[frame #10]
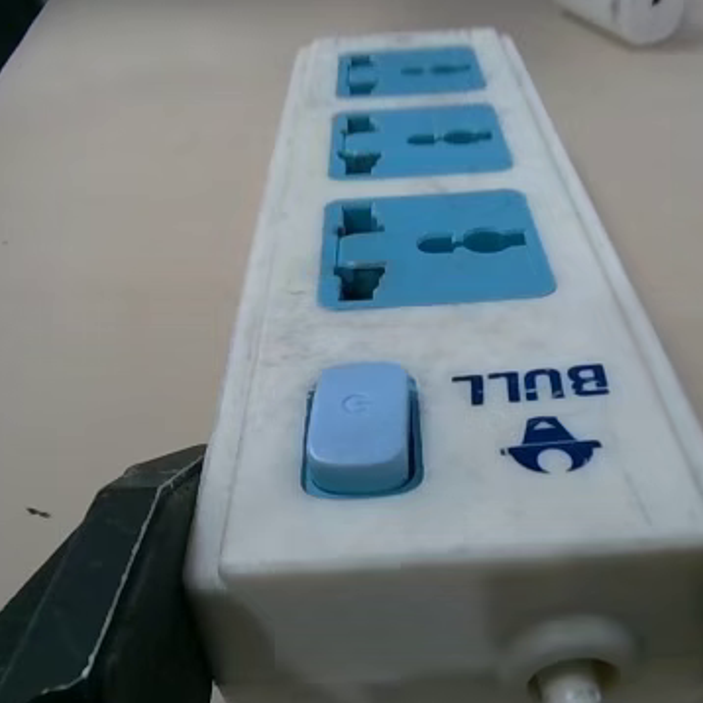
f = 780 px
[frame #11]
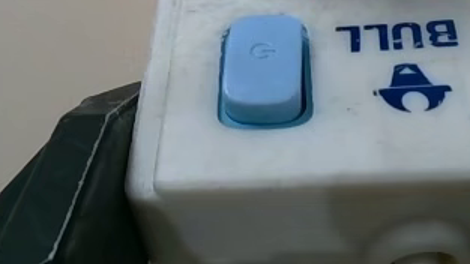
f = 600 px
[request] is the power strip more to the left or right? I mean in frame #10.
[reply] right
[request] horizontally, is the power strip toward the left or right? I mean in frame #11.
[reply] right
